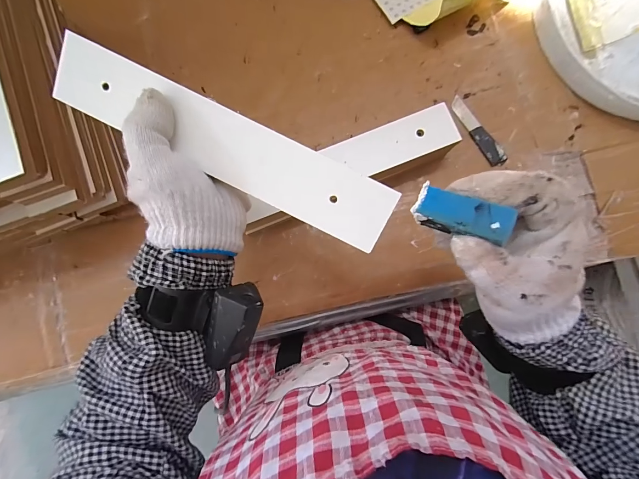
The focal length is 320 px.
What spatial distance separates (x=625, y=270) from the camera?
2.707 feet

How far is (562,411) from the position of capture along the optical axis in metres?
0.254

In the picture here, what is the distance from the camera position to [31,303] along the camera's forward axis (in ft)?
1.323

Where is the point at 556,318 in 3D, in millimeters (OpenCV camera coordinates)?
(169, 57, 229)

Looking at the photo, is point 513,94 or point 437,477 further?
point 513,94

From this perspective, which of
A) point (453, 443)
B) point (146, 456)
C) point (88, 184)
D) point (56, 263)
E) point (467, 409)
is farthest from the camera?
point (56, 263)

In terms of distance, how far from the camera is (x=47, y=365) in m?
0.398

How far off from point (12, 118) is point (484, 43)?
1.739 ft

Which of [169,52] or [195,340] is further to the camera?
[169,52]

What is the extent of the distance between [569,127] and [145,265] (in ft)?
1.700

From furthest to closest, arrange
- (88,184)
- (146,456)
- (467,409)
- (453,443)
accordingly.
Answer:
1. (88,184)
2. (146,456)
3. (467,409)
4. (453,443)

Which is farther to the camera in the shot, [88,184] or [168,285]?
[88,184]

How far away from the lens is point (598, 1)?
0.431 m

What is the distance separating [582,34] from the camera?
16.39 inches

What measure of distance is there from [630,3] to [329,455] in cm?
62.8

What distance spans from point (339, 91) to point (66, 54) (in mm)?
296

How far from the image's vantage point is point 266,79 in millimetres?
442

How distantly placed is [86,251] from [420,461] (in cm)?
45.2

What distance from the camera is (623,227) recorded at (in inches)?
16.37

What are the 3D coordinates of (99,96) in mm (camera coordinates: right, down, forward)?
(-166, -107, 246)

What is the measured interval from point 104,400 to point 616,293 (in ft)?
3.779

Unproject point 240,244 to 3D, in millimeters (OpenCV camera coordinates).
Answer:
(-65, 4, 263)

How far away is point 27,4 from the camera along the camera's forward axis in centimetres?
34.7
